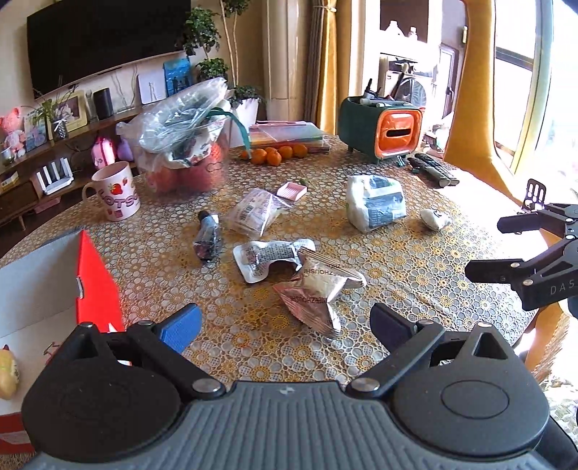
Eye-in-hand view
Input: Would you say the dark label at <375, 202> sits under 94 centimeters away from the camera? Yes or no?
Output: Yes.
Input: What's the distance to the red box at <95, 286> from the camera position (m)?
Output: 0.237 meters.
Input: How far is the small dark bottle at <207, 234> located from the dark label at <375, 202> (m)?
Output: 0.261 meters.
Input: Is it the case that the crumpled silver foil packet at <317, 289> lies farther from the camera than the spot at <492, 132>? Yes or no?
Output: No.
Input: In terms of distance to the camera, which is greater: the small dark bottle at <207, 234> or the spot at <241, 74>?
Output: The spot at <241, 74>.
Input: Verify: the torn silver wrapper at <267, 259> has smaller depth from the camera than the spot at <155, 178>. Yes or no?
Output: Yes.
